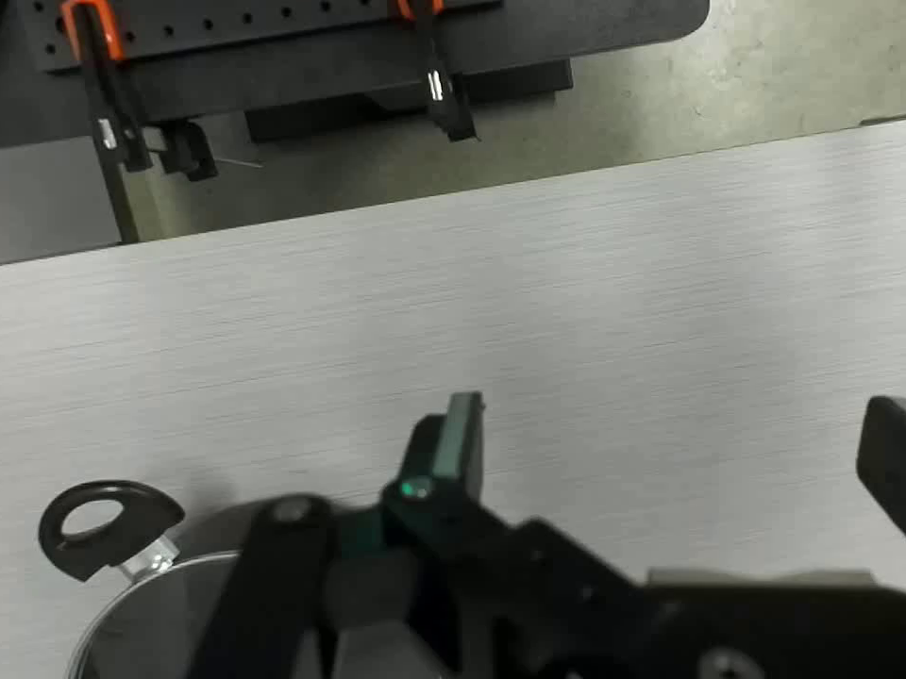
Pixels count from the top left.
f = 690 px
### Verify: width of the black pot handle > 10 cm?
No

### what depth is the black pot handle at
Tell me briefly.
Looking through the camera, the black pot handle is about 43.5 cm away.

### how long the black pot handle is? Tell me briefly.
Physically, the black pot handle is about 8.0 cm in length.

